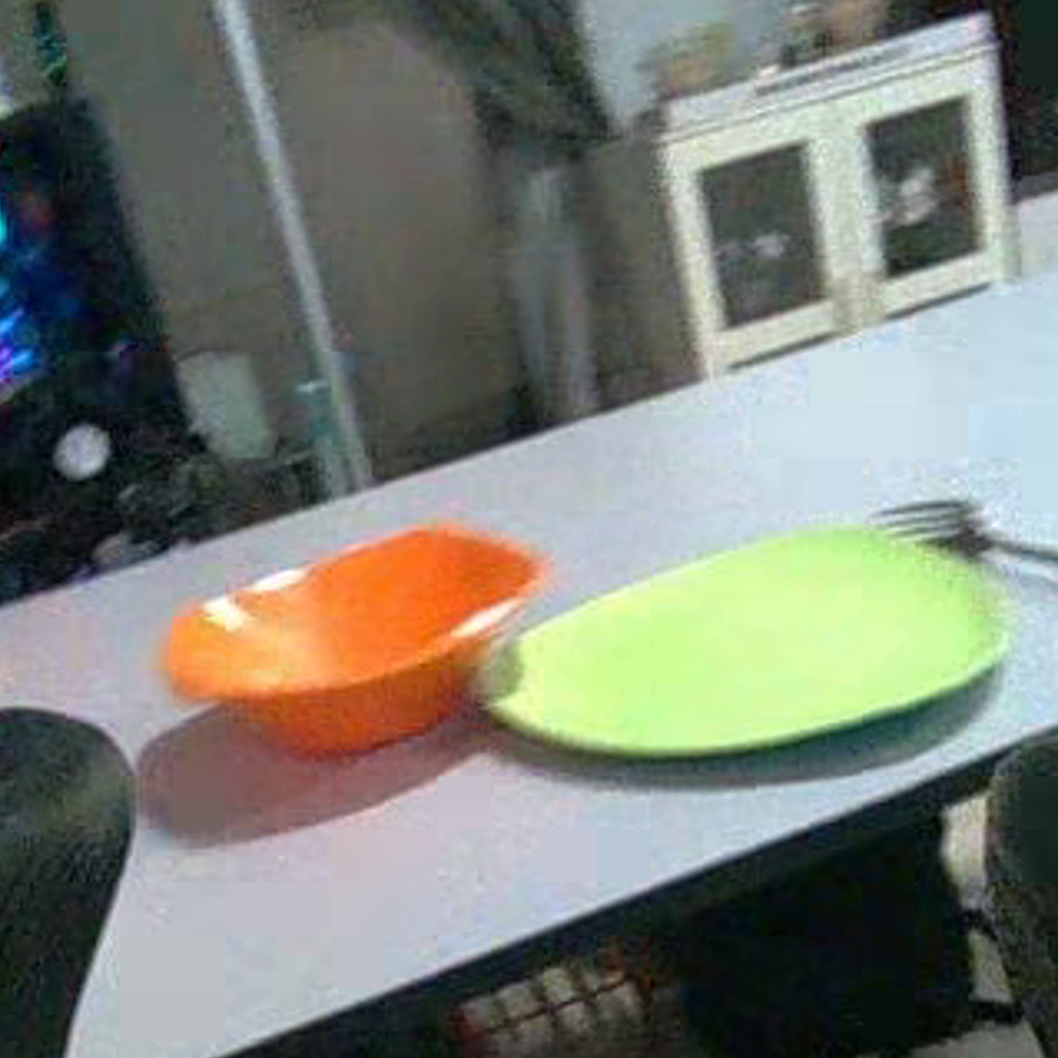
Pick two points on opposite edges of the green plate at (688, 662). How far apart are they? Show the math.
Real size ≈ 21.4 cm
Edge pixels: (493, 711), (992, 587)
Size in pixels = √((992 − 493)² + (711 − 587)²) = 514 px
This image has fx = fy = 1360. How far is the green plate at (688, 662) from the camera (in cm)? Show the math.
Depth = focal length × real size ÷ size in pixels = 1360 × 21.4 ÷ 514 = 56.6 cm
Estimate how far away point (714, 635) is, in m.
0.604
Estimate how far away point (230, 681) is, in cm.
59.5
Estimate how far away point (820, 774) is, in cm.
46.8
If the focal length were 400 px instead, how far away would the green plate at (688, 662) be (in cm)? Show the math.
Depth = focal length × real size ÷ size in pixels = 400 × 21.4 ÷ 514 = 16.7 cm
